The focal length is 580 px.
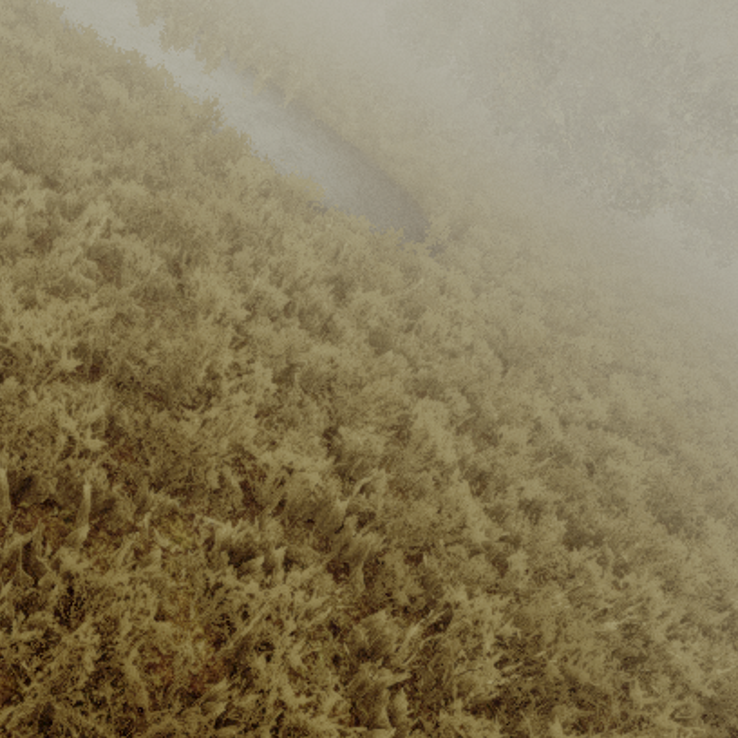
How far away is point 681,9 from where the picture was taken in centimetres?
2158

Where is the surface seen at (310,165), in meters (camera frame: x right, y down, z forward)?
(-1.17, -4.03, 11.03)

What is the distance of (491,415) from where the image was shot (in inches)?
266

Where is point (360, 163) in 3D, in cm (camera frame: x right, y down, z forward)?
(-21, -476, 1301)

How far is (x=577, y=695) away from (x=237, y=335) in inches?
151

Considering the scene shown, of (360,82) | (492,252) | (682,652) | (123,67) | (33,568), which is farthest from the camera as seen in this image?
(360,82)

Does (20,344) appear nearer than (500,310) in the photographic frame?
Yes

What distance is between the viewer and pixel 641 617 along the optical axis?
5.46m

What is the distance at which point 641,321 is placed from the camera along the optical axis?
13669 millimetres

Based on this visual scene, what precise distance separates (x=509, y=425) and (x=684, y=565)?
6.87 ft

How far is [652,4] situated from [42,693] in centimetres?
2955

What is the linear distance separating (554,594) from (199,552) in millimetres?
2759

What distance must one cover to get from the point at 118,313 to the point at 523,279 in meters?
8.55

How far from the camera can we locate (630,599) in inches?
209

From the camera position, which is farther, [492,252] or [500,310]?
[492,252]

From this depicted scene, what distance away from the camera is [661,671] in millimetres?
5038

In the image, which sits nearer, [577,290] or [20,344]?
[20,344]

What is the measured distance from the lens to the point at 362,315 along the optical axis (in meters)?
7.13

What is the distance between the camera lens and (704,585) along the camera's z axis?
258 inches

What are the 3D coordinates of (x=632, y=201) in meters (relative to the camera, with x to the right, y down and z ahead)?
(10.40, -6.77, 23.53)

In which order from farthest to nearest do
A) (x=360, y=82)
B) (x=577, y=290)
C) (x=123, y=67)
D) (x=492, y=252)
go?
(x=360, y=82)
(x=577, y=290)
(x=492, y=252)
(x=123, y=67)

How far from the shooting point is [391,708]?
147 inches

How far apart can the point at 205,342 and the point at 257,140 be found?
7.46 meters
